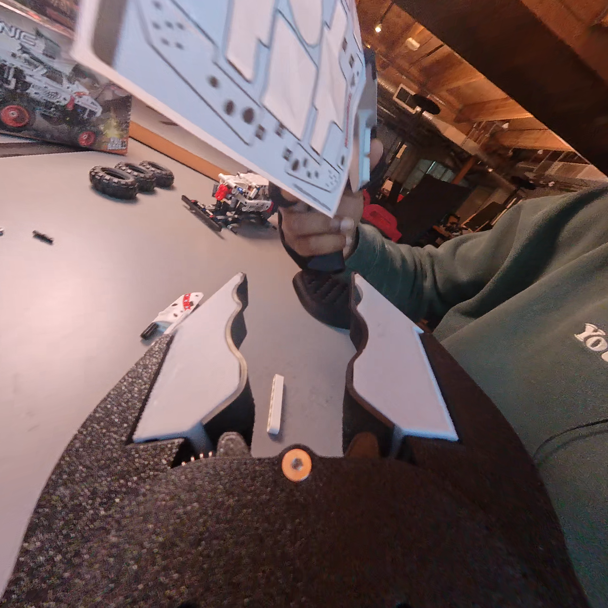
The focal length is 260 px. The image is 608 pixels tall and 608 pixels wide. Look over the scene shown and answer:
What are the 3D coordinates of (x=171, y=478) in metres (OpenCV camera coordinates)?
(-0.026, 0.034, 0.050)

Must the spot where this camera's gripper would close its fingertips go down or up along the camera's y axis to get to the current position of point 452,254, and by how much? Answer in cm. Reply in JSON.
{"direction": "up", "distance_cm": 6.0}

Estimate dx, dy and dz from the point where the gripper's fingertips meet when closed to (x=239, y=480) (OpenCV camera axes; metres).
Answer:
(-0.013, 0.049, -0.103)

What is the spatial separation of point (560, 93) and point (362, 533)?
16.848ft

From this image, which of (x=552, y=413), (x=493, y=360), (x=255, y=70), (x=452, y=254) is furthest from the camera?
(x=452, y=254)

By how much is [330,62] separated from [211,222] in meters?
0.351

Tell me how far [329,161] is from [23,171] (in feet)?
1.356

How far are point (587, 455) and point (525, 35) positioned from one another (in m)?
4.619

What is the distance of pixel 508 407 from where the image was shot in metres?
0.224

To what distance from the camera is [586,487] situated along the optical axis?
0.552ft

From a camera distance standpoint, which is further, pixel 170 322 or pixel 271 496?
pixel 170 322

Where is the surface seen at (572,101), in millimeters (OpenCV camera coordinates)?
(3329, -2509, 3161)

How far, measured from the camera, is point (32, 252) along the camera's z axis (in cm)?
22.8

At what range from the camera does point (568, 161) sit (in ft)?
16.294

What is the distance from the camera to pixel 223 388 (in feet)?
0.238

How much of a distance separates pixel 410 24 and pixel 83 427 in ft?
22.102

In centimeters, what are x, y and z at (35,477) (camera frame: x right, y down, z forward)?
(-13.4, 8.6, 12.7)

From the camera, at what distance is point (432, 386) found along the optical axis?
7.3 cm

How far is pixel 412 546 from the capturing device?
0.042 meters

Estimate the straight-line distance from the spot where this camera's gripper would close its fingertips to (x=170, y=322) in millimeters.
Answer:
139

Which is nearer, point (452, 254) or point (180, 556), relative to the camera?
point (180, 556)

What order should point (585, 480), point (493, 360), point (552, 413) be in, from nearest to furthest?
point (585, 480) → point (552, 413) → point (493, 360)

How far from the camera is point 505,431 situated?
6.2cm

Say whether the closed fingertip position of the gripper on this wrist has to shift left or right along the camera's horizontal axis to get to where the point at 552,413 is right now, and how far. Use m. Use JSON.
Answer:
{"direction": "right", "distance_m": 0.193}

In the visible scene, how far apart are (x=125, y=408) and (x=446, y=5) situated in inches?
180.10

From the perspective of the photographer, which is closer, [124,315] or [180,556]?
[180,556]

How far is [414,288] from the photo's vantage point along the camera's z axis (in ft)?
1.289
